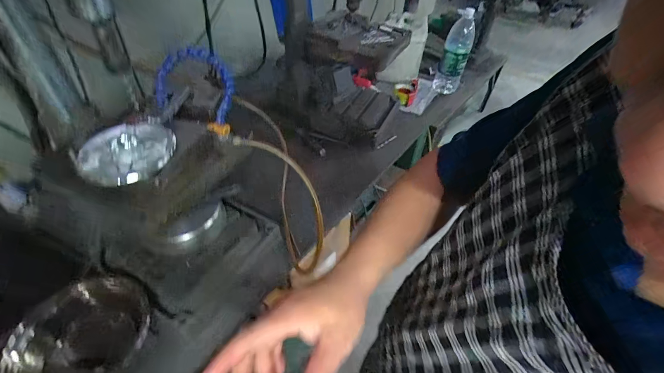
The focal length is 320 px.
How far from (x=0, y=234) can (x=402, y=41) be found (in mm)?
1163

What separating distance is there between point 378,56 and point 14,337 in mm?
1007

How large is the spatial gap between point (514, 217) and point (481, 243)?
0.132ft

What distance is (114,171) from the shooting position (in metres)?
0.471

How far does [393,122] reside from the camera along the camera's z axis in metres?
1.127

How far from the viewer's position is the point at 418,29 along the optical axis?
117.9 cm

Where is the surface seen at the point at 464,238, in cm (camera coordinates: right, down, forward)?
(12.0, 4.7, 28.8)

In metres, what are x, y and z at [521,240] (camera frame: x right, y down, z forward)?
(0.130, 0.037, 0.218)

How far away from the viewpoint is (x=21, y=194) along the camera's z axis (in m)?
0.820

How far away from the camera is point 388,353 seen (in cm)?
34.3

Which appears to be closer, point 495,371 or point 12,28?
point 495,371

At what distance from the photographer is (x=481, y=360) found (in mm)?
225

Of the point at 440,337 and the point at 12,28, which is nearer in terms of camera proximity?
the point at 440,337

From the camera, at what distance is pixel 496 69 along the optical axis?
2146 mm

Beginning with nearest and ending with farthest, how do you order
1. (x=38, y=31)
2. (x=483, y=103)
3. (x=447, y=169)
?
1. (x=447, y=169)
2. (x=38, y=31)
3. (x=483, y=103)

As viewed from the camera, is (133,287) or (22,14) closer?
(22,14)

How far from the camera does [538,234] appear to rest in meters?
0.207

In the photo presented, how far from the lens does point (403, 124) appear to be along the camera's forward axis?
1.139 metres

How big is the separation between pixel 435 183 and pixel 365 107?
0.773 m

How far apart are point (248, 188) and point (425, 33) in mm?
886

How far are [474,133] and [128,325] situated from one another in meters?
0.696

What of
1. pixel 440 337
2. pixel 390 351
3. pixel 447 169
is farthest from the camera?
pixel 447 169

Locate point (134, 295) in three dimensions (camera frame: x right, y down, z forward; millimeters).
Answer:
(-399, 220, 645)
